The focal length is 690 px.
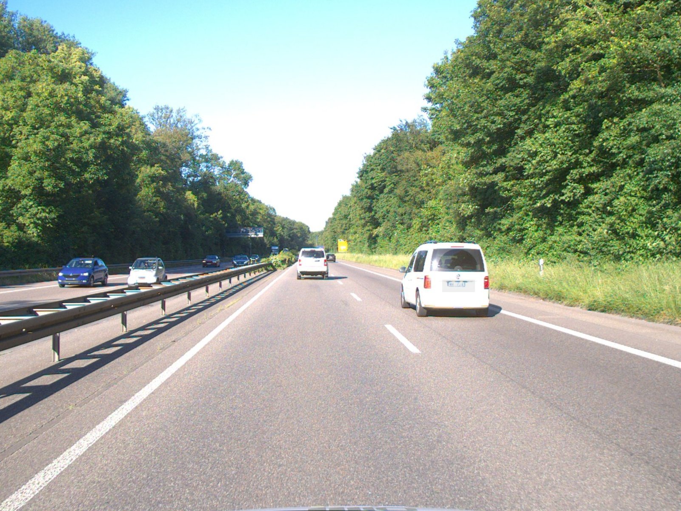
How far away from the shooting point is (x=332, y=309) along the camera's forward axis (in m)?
19.2

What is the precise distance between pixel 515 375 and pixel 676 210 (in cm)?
1601

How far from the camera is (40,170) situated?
152 feet

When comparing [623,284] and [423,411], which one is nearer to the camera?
[423,411]

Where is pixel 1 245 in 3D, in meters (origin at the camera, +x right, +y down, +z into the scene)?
(-21.18, -0.60, 42.51)

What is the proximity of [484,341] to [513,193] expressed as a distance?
25915 mm

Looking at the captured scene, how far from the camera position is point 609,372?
9249 millimetres

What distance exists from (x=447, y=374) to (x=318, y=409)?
2556mm

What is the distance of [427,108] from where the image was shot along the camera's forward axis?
67656 millimetres

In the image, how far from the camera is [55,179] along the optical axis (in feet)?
154

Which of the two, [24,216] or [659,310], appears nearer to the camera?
[659,310]

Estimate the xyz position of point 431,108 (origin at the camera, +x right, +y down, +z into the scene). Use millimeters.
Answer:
(8964, -13717, 67492)

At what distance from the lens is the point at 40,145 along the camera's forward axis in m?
45.2

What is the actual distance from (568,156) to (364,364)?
70.6 ft

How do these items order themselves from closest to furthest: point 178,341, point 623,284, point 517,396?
point 517,396 < point 178,341 < point 623,284

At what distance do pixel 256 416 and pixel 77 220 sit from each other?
50301mm

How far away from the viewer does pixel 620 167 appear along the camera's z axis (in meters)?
27.7

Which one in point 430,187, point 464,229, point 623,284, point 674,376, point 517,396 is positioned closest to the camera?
point 517,396

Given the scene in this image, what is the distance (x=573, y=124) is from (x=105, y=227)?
4351cm

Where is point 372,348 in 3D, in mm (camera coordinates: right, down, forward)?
(534, 1464, 11394)

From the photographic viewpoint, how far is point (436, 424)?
250 inches

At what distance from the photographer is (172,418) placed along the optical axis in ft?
21.0

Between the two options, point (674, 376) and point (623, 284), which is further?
point (623, 284)
